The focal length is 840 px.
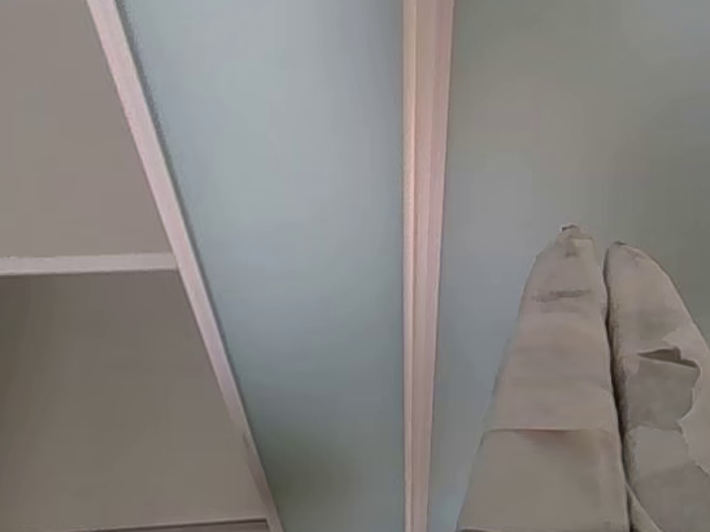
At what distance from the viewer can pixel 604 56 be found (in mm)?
391

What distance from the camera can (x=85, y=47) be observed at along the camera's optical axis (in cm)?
73.0

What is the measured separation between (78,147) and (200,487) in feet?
1.574

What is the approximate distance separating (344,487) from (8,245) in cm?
33.6

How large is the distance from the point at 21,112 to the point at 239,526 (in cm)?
50.9

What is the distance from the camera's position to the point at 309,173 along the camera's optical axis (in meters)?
0.462

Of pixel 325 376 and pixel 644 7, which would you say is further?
pixel 325 376

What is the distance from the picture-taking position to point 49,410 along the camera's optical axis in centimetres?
109.3

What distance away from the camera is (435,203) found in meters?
0.453

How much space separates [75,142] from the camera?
68.6cm

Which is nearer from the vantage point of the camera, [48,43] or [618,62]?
[618,62]

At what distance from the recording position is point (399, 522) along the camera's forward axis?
2.680 ft

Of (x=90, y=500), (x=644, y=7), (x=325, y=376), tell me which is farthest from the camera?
(x=90, y=500)

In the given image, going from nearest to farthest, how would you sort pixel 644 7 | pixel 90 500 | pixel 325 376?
pixel 644 7 < pixel 325 376 < pixel 90 500

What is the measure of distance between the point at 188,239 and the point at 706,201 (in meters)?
0.295

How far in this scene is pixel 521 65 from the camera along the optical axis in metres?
0.396

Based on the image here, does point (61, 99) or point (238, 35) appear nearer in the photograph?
point (238, 35)

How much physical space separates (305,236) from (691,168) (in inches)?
8.79

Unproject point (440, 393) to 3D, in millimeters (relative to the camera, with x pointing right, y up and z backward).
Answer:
(63, -93, -601)

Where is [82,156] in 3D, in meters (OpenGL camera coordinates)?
(-0.197, 0.080, -0.676)

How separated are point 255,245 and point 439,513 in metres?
0.372

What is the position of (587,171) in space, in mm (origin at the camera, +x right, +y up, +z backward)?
(127, 52, -444)

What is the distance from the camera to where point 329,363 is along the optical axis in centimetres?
59.8
